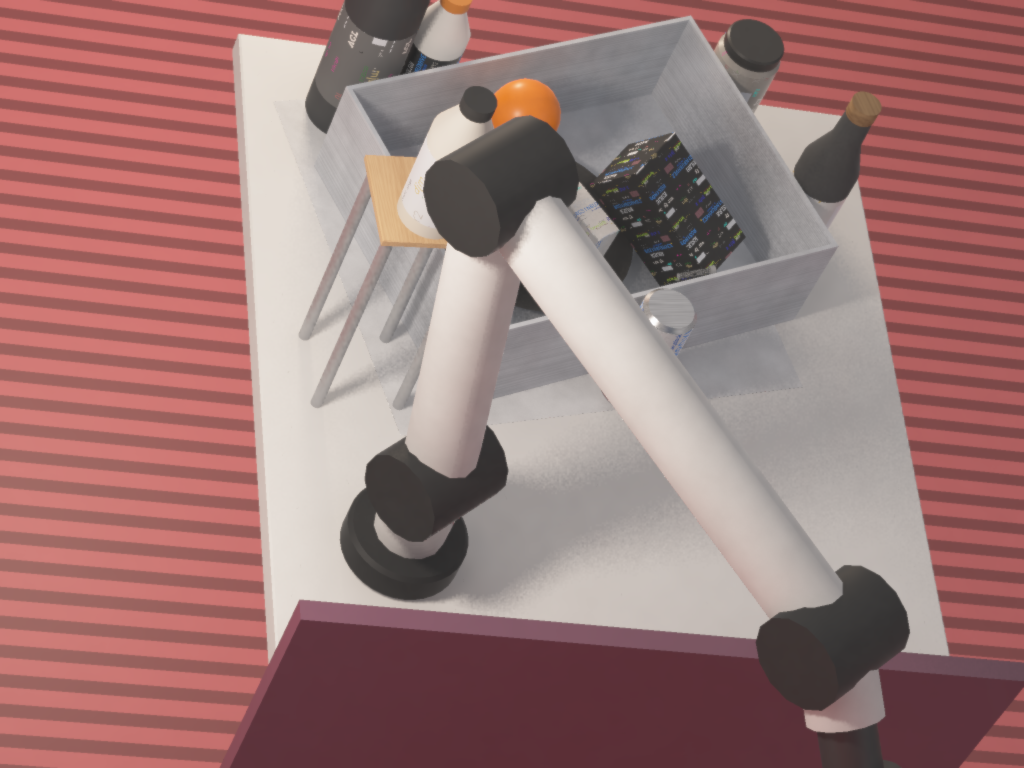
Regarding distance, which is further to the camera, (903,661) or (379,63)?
(379,63)

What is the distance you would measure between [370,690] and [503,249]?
1.494 ft

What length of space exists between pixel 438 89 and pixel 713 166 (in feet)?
1.033

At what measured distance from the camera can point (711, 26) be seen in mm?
4819

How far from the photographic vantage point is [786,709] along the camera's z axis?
10.138ft

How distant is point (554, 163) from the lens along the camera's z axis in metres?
2.758

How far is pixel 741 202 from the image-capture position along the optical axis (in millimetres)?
3441

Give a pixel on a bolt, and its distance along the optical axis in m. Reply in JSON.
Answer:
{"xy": [697, 272], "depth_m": 3.317}

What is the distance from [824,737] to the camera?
2.802 m

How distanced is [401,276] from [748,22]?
468 millimetres

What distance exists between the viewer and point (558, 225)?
2.752 metres

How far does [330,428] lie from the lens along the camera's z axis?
3.163 m

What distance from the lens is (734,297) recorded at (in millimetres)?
3310

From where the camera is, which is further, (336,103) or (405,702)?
(336,103)

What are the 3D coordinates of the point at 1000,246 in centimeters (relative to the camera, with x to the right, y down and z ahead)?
(67.2, -18.9, 473.7)

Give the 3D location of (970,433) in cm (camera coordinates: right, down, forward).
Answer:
(60.1, 6.5, 451.7)

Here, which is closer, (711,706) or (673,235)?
(711,706)

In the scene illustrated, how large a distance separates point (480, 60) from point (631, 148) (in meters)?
0.172
